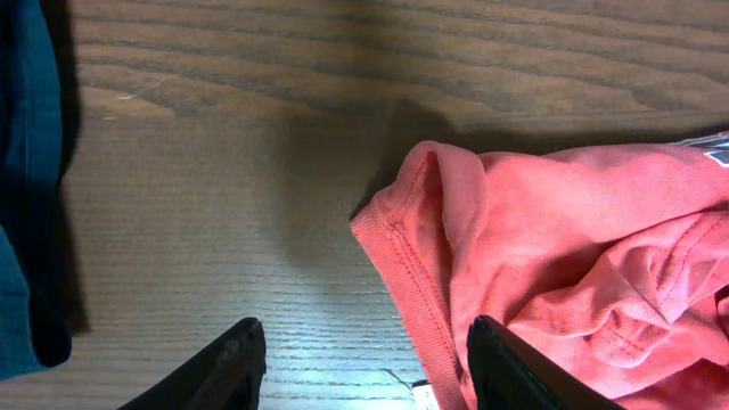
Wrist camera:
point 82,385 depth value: 17.6cm.
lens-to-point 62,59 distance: 17.9cm.
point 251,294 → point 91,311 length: 7.7cm.
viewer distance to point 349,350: 18.5cm.
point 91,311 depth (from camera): 17.8cm.
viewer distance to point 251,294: 18.3cm.
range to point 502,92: 19.3cm.
